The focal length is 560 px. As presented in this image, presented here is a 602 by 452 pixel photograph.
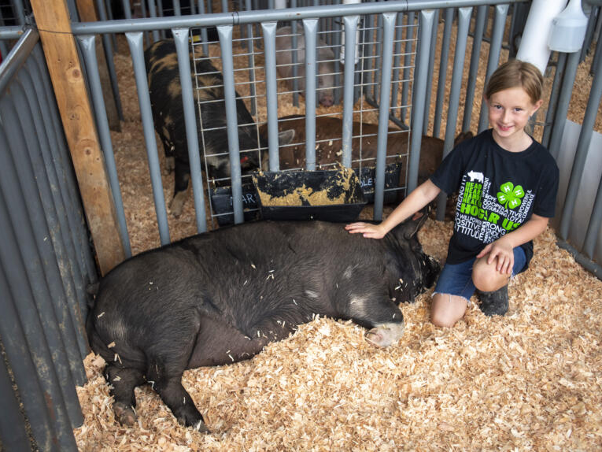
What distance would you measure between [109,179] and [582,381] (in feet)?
8.35

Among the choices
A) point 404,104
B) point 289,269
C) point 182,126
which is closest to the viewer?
point 289,269

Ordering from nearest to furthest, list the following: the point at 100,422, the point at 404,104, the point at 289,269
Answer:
the point at 100,422
the point at 289,269
the point at 404,104

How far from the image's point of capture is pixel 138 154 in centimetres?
499

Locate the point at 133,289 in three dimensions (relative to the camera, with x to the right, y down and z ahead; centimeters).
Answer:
(-77, 29, 255)

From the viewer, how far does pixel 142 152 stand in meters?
5.04

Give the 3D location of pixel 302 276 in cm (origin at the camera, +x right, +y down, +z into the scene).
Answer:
(1, 25, 283)

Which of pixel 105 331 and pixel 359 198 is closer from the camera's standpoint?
pixel 105 331

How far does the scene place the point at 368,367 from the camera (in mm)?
2691

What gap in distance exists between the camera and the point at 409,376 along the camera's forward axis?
104 inches

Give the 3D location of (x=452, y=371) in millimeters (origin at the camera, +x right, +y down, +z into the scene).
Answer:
(735, 702, 2693)

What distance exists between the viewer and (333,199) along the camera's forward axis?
335cm

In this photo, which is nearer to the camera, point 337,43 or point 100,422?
point 100,422

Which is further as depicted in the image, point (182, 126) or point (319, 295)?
point (182, 126)

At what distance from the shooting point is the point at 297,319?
9.41 ft

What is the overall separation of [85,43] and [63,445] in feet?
5.76

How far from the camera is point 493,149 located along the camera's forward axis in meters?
2.85

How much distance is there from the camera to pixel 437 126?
4.47 meters

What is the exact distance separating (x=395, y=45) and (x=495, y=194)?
2831 millimetres

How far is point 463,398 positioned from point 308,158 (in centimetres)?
159

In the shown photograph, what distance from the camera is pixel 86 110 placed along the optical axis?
2.66 metres

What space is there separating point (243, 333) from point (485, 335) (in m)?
1.25

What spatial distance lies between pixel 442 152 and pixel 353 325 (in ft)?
5.60
